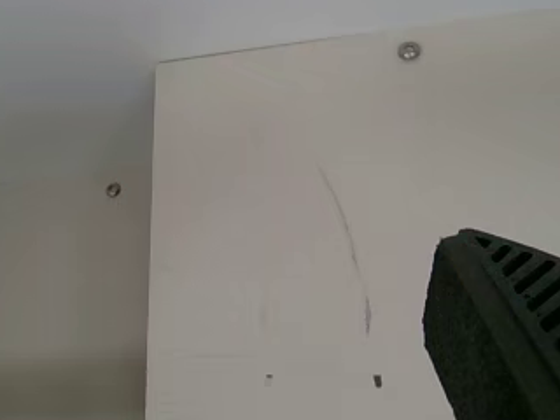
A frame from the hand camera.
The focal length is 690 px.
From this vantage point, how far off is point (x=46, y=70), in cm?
Close to 47 centimetres.

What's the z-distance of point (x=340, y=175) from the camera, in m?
Maybe 0.42 metres.

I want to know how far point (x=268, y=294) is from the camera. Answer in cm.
Somewhere near 40 centimetres.

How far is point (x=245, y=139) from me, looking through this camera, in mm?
It's roughly 439 millimetres from the lens.

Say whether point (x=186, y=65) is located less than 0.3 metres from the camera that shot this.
No.

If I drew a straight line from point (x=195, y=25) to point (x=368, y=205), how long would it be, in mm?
roughly 160 millimetres

